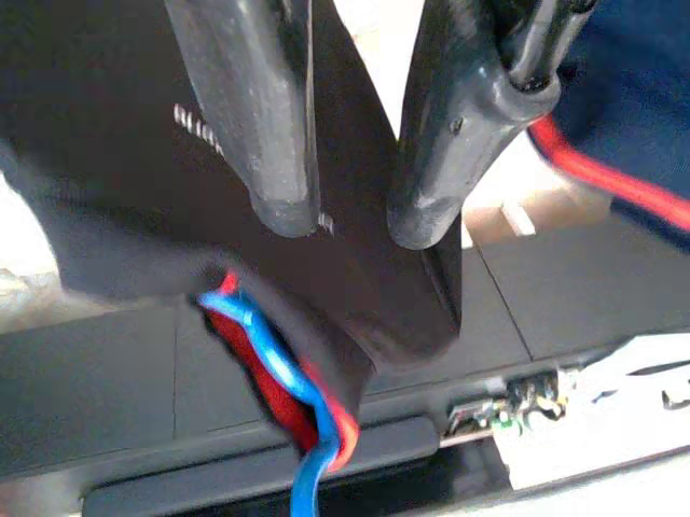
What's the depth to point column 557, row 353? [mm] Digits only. 918
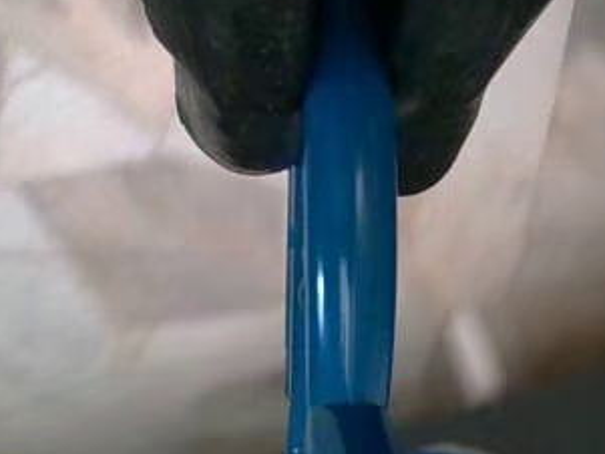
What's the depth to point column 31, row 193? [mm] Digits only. 916
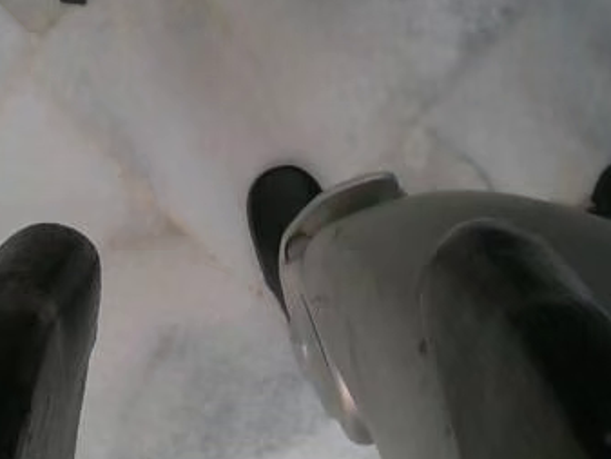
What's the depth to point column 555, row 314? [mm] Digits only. 81
